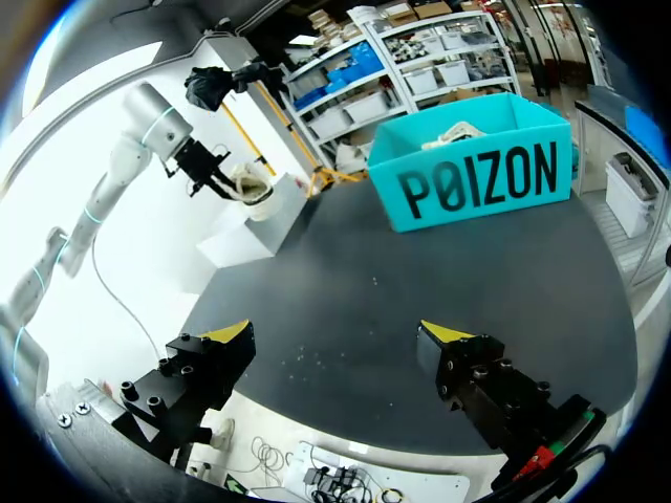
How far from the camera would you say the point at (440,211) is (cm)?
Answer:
37 cm.
